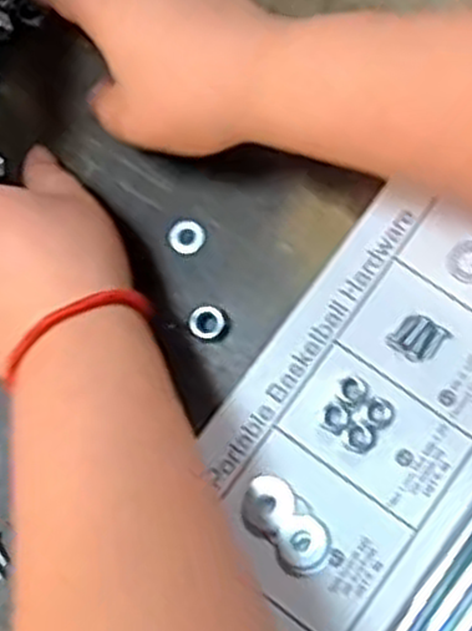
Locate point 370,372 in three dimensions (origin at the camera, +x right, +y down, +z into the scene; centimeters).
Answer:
(6.0, 2.5, 39.1)

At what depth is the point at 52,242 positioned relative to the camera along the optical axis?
13.70 inches

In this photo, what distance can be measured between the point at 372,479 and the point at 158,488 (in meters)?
0.117

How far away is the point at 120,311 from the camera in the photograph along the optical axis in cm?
34.7

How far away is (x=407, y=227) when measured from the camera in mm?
398

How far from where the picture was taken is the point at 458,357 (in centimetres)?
38.7

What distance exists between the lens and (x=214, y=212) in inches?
16.42

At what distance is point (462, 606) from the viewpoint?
0.371 metres

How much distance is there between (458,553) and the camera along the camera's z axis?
1.227ft

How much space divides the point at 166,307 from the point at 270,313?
0.160 ft

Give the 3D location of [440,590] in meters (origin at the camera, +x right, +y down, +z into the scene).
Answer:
(0.087, 0.115, 0.373)

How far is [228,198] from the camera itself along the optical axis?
417 millimetres

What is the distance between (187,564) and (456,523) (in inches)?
5.45

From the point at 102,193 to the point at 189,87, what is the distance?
0.100m

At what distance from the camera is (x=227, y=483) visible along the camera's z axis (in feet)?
1.278

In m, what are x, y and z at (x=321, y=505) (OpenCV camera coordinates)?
(0.038, 0.082, 0.384)
